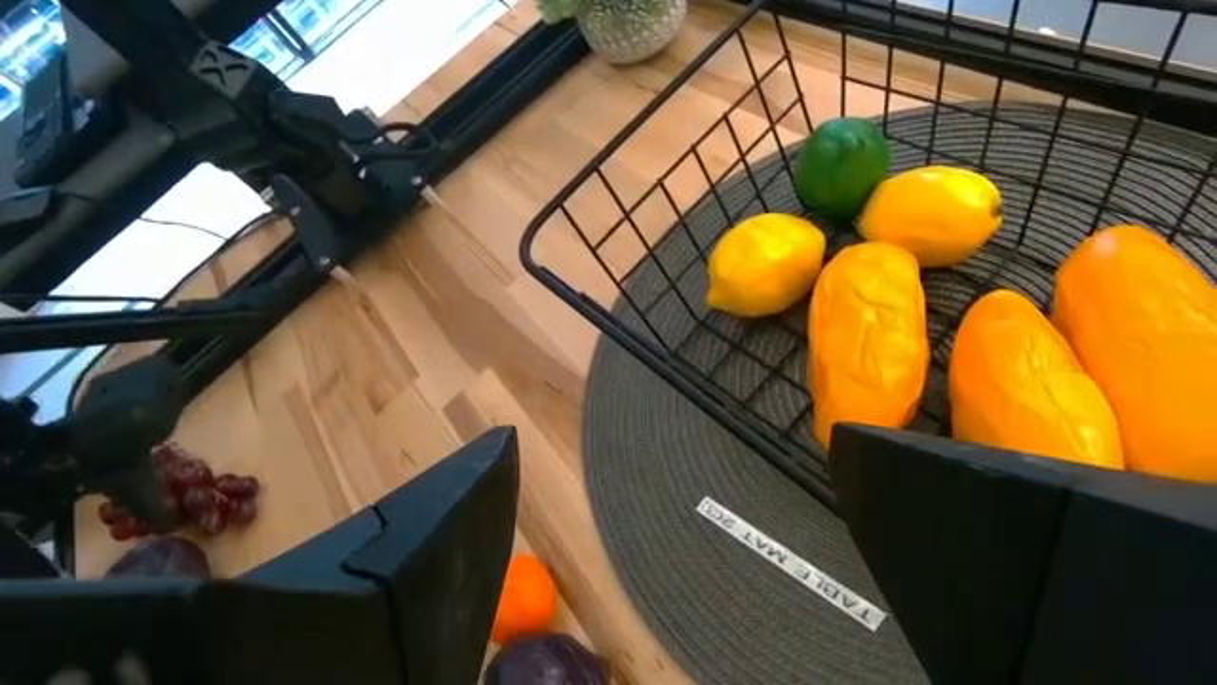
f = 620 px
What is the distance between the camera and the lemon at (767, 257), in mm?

329

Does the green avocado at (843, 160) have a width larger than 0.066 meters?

No.

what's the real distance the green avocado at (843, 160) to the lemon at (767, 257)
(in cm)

6.7

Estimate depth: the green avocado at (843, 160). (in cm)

33.1

